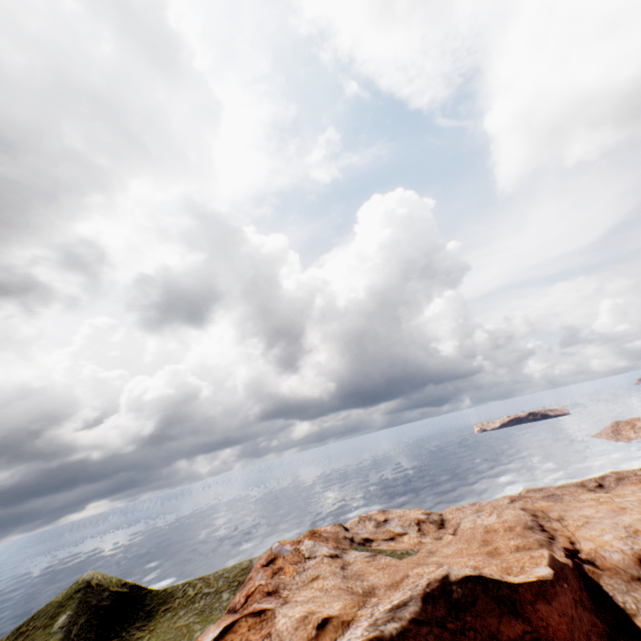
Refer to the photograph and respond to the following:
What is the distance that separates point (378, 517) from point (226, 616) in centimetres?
2526

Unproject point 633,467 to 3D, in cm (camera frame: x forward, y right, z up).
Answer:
(7269, 7098, -3328)

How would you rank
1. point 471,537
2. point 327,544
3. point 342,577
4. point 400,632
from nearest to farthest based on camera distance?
point 400,632
point 342,577
point 327,544
point 471,537

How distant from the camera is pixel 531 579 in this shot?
1689 cm

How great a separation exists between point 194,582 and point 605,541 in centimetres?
3561

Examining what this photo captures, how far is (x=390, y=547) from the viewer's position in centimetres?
3138

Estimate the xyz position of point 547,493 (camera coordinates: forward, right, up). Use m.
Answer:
(43.72, 30.94, -23.57)

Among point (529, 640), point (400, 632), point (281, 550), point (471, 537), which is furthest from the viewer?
point (471, 537)

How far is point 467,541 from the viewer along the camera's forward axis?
98.8 ft

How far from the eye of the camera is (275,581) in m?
19.7

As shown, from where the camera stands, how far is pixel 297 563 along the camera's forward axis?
892 inches

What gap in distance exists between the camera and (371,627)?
13586 millimetres

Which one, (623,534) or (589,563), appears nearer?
(589,563)

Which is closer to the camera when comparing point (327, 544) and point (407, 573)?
point (407, 573)

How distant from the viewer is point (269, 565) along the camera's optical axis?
2461 centimetres

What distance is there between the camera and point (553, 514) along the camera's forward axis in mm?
35344

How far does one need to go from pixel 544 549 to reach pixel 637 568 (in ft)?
34.1

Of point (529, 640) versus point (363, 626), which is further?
point (529, 640)

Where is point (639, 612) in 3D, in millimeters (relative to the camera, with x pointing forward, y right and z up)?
(20594, 20497, -18760)

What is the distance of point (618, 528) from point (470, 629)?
2684cm

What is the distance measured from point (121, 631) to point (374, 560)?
1828 centimetres

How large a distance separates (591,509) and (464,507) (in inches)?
607

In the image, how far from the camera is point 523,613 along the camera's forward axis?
1540 centimetres
